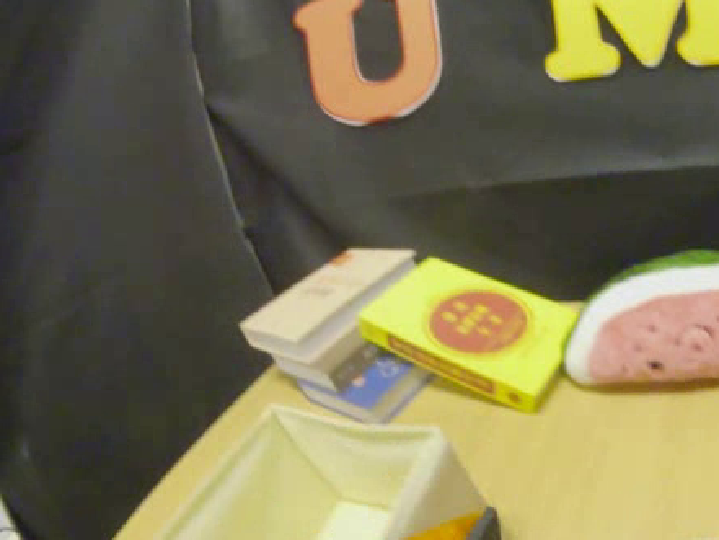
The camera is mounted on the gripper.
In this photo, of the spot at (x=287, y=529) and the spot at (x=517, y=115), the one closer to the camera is the spot at (x=287, y=529).
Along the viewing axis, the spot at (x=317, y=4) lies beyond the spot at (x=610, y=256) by 16.8cm.
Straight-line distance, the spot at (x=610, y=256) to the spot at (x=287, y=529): 67.0cm.
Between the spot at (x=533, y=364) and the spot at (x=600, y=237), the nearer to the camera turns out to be the spot at (x=533, y=364).
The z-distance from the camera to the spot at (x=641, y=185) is 70.3cm.
